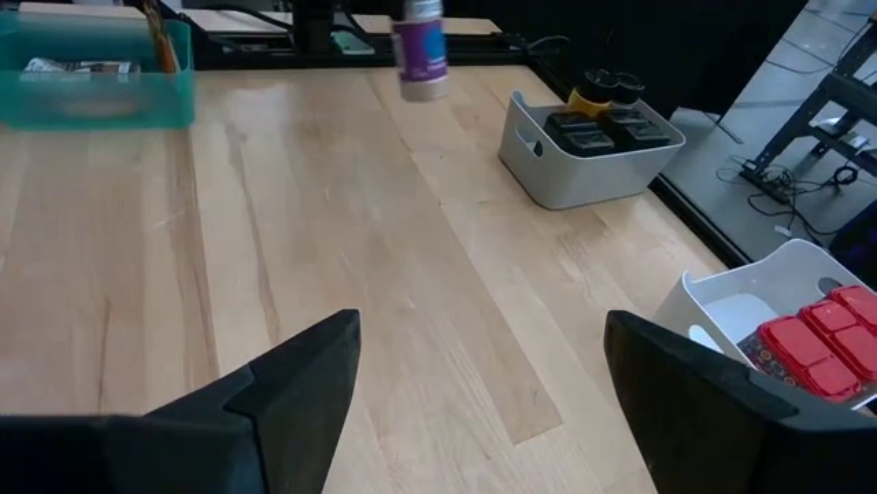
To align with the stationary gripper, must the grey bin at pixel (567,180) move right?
No
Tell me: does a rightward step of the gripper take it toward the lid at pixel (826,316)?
Yes
